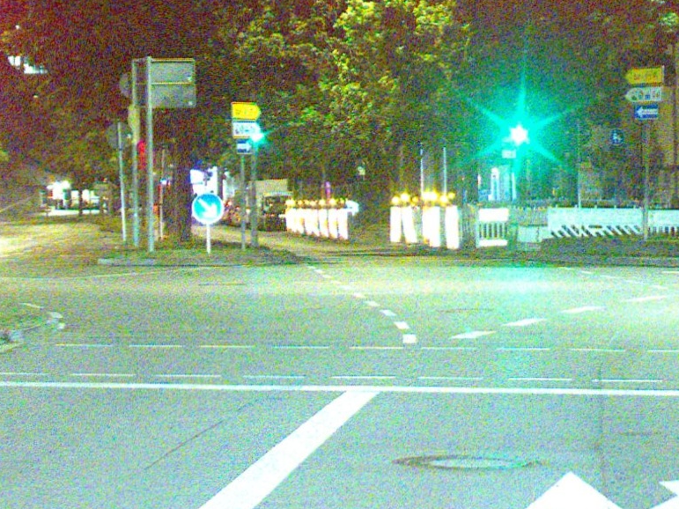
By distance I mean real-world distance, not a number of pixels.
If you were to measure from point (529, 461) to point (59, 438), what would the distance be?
312 centimetres

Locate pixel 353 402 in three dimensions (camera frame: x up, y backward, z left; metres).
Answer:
(-1.06, -21.70, -0.10)

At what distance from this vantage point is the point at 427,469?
656 inches

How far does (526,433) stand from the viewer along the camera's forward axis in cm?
1884

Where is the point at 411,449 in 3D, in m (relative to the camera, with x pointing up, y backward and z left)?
(-1.14, -17.82, -0.43)

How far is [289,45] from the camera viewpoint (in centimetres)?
7670

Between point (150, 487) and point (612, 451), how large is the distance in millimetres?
3397

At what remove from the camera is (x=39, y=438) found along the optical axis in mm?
18542

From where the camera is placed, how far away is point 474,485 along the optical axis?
15.8m

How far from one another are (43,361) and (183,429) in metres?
7.38

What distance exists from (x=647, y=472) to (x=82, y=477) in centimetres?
308

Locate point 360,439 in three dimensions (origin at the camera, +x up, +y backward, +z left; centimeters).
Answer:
(-113, -1856, -13)

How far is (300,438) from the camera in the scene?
1869cm

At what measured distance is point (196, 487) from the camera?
1561 centimetres

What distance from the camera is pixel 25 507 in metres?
14.5

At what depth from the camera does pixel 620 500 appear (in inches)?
599
